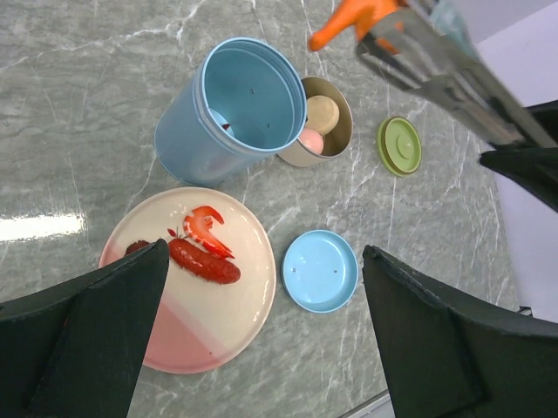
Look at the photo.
- How far from the camera would you say the pink-and-cream plate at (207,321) is? No need to be exact.
- Looks like 16 inches.
- what's the side-to-side gap from the fingers to the pink-and-cream plate
No need to be exact.
- Close to 3 inches to the left.
- If the gripper were to line up with the small blue dish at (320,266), would it shift left or right?
- My answer: right.
- Report the distance the small blue dish lies ahead of the fingertips along the gripper's heading. No need to be exact.
- Around 7 inches to go.
